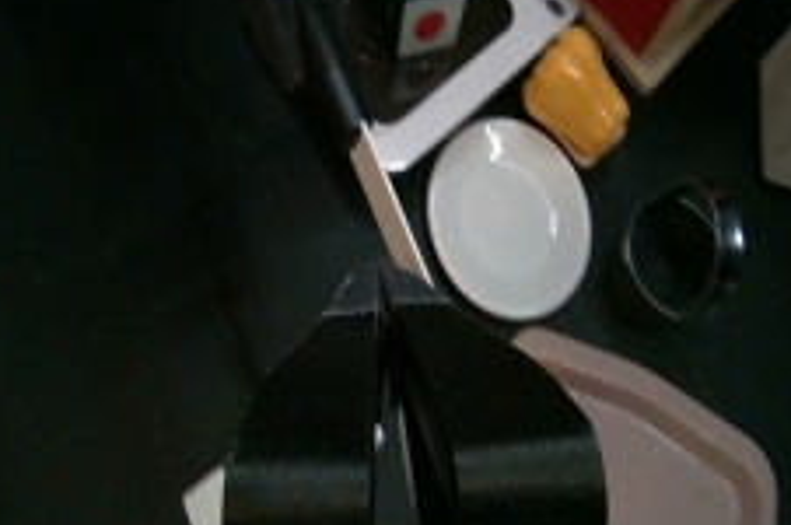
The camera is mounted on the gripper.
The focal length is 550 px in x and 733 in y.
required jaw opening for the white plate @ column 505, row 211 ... 9.9 cm.
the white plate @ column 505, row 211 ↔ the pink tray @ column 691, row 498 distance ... 15.1 cm.
